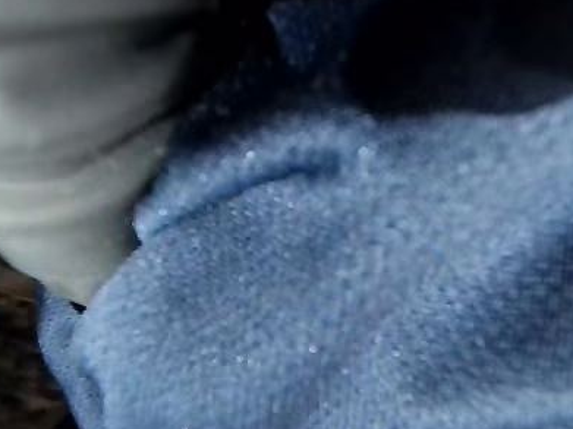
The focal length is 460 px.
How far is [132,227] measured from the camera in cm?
6.4

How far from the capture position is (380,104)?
0.063 metres

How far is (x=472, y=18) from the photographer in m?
0.064

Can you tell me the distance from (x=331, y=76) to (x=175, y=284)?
3.5 cm

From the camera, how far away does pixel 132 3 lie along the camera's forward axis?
0.178 ft

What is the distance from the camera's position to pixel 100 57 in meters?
0.057

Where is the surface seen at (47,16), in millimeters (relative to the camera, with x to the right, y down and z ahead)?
(-25, -20, 50)

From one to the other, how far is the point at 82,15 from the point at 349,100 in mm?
32

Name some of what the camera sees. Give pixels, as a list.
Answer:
- blue cloth [425, 308]

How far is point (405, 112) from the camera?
63 millimetres

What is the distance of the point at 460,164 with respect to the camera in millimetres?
62

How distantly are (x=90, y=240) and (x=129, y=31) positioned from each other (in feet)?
0.089

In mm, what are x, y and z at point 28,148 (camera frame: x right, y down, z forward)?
(-33, -8, 61)

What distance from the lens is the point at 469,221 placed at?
6.1cm
